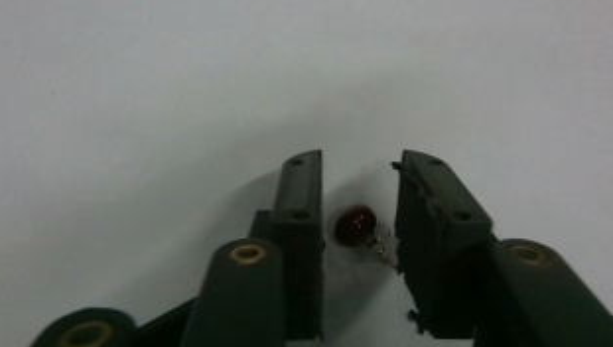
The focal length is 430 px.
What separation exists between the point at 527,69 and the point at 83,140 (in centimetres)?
13.6

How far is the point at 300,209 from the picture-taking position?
76mm

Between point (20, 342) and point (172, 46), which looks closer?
point (20, 342)

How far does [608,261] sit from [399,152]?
65 millimetres

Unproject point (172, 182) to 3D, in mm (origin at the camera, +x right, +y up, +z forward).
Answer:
(-36, -2, 117)

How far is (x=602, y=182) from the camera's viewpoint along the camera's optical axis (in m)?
0.123

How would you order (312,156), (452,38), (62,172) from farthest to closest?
(452,38) → (62,172) → (312,156)

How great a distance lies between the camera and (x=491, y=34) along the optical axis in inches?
5.52

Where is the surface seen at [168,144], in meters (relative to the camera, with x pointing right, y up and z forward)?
(-0.038, 0.008, 0.121)

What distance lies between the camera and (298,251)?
0.239 ft

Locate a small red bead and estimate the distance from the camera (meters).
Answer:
(357, 225), 0.114 meters

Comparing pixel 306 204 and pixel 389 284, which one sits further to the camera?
pixel 389 284

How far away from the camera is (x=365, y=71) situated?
5.21 inches

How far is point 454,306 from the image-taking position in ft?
0.248

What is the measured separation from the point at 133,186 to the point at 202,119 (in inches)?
1.04

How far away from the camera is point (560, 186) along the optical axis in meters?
0.122

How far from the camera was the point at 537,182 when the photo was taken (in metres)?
0.122
